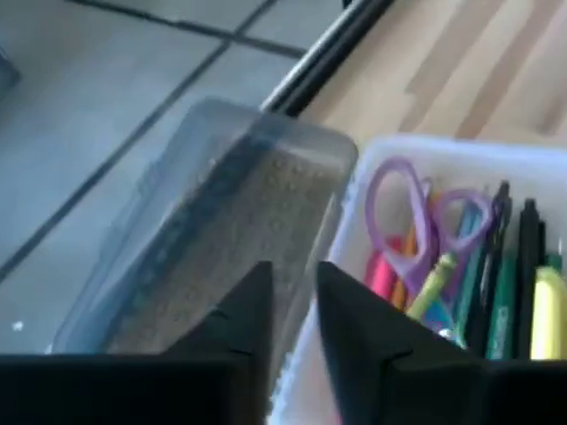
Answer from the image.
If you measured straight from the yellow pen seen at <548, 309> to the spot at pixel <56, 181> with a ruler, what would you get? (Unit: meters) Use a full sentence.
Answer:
The yellow pen seen at <548, 309> and the spot at pixel <56, 181> are 1.89 m apart.
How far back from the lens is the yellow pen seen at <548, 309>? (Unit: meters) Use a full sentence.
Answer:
In this image, the depth of the yellow pen seen at <548, 309> is roughly 0.21 m.
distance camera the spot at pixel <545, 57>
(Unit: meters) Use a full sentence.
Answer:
The camera's distance to the spot at pixel <545, 57> comes out to 0.32 m.
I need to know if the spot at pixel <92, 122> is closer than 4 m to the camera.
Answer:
Yes
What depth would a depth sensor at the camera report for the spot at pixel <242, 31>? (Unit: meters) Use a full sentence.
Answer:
From the lens, the spot at pixel <242, 31> is about 1.98 m away.
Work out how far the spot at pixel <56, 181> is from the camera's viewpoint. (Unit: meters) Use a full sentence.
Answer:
The estimated depth of the spot at pixel <56, 181> from the camera is 1.68 m.
